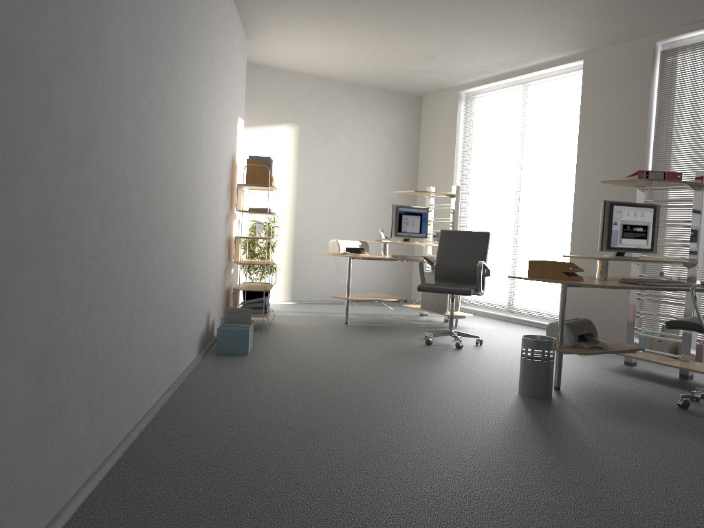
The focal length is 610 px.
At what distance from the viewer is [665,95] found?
18.9 ft

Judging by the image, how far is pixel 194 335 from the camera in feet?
14.0

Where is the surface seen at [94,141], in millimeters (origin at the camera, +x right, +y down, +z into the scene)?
(-908, -430, 2150)

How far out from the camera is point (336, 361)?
461 centimetres

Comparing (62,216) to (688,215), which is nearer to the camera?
(62,216)

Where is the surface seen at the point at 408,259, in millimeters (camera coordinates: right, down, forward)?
(582, -46, 6258)

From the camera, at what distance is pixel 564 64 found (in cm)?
671

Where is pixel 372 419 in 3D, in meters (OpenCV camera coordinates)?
(0.11, 0.82, 3.22)

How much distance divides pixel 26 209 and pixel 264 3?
14.4ft

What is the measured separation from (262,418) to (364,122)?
595 cm

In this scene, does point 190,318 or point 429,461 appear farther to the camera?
point 190,318

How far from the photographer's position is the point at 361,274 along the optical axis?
8553 mm

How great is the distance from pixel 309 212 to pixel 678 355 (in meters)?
4.65

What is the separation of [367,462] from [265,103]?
19.3 feet

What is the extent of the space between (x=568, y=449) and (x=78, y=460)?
215 centimetres

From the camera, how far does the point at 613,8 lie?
519cm

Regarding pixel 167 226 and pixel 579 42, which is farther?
pixel 579 42

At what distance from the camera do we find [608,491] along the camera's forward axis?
244 centimetres

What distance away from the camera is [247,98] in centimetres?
751

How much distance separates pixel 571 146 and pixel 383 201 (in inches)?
109

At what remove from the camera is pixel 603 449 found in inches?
115

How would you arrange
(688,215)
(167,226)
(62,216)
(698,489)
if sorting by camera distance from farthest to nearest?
(688,215) → (167,226) → (698,489) → (62,216)

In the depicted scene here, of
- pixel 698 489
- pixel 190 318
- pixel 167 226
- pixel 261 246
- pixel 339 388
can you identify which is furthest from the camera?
pixel 261 246
